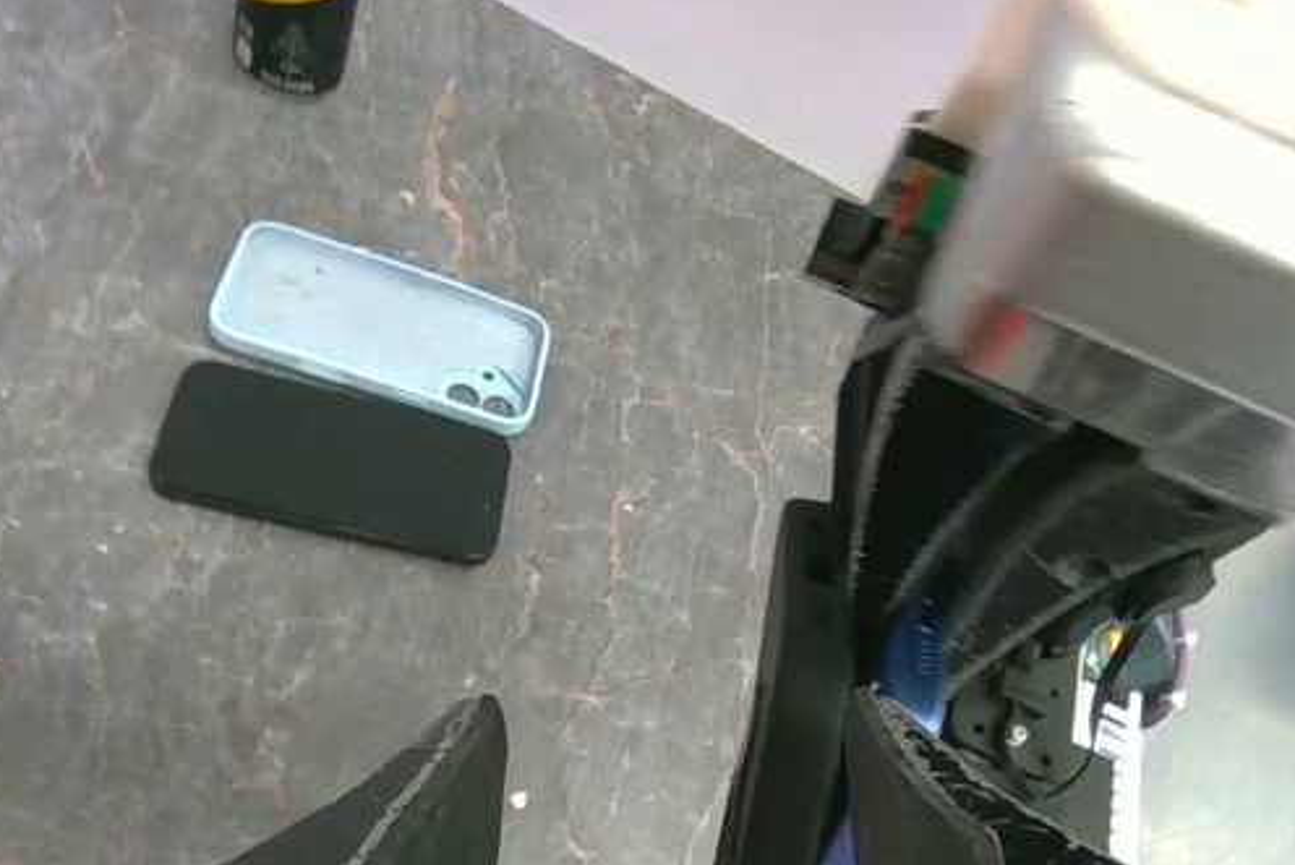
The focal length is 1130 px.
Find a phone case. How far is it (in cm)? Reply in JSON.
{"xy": [327, 312], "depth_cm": 53.3}
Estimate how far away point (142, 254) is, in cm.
51.5
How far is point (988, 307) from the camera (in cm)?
9.3
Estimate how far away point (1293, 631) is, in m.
0.695
